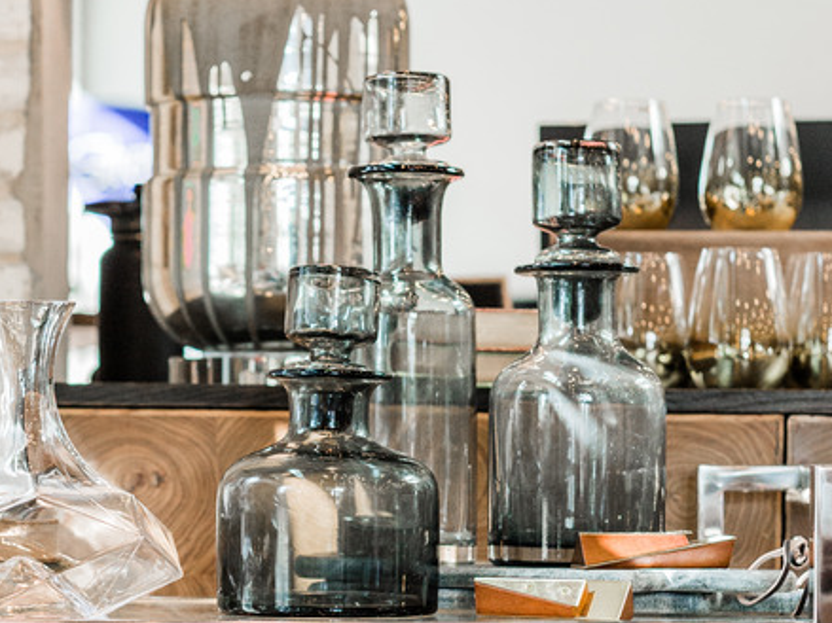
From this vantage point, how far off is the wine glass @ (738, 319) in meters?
2.65
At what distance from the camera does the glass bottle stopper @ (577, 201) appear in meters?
1.78
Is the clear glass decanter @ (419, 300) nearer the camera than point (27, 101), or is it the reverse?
clear glass decanter @ (419, 300)
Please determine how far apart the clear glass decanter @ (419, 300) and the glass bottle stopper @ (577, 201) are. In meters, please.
0.12
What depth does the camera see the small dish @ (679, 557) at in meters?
1.71
